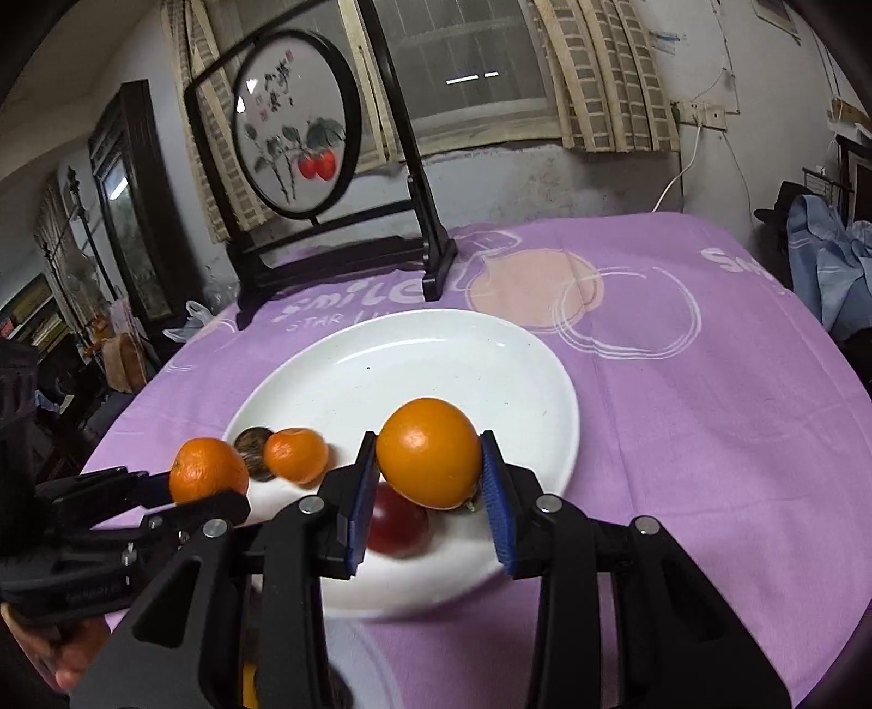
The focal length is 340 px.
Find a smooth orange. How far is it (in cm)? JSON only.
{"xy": [429, 456], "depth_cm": 9.8}
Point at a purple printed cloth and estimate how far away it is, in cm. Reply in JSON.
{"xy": [682, 409], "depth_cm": 17.1}
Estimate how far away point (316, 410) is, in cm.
26.9
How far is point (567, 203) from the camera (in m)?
0.869
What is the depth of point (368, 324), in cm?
30.7
